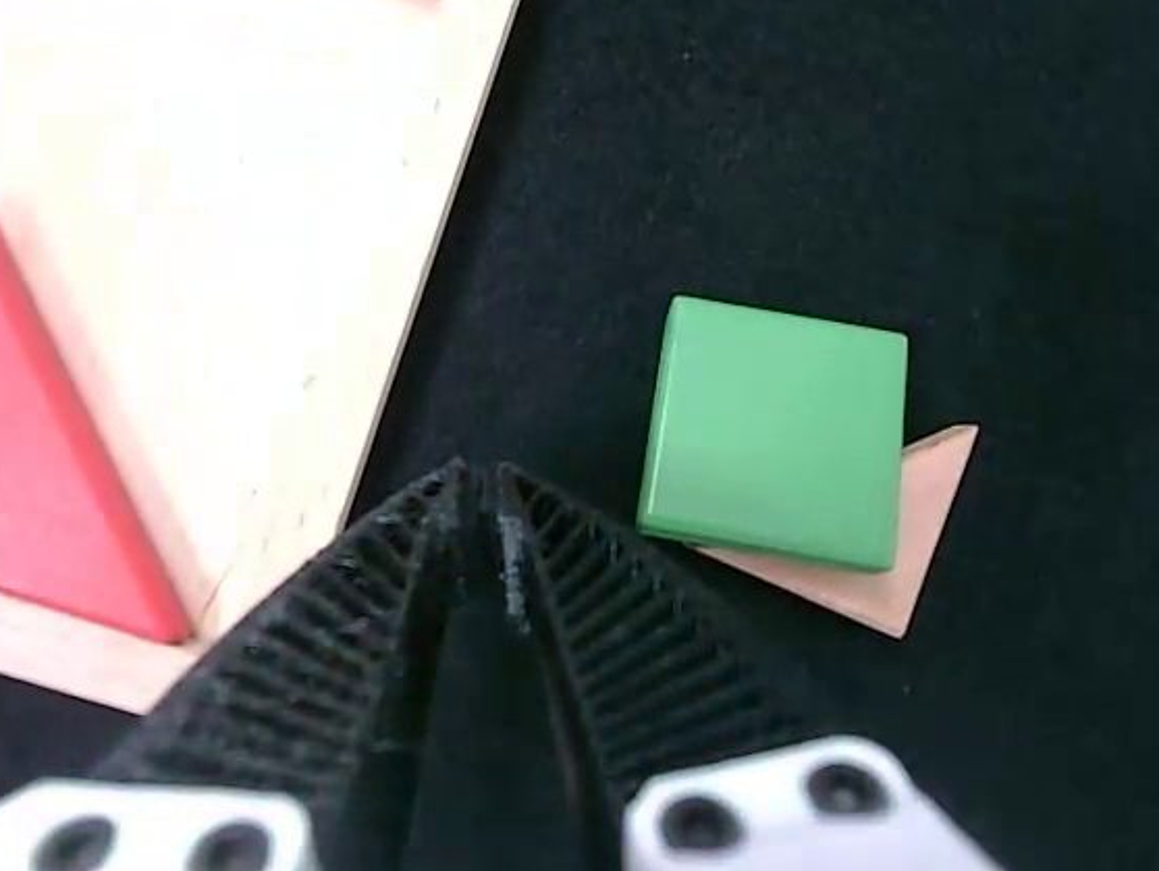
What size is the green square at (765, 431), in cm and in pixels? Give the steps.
Real size ~ 3.5 cm
Opposite edges: (653, 413), (899, 453)
Size in pixels = sqrt((899 - 653)**2 + (453 - 413)**2) = 249 px
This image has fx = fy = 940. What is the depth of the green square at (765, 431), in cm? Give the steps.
Depth = focal length * real size / size in pixels = 940 * 3.5 / 249 = 13.2 cm
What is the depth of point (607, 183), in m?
0.146
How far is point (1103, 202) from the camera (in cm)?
15.7
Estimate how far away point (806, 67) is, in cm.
15.2
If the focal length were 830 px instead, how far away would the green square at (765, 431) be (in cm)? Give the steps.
Depth = focal length * real size / size in pixels = 830 * 3.5 / 249 = 11.7 cm
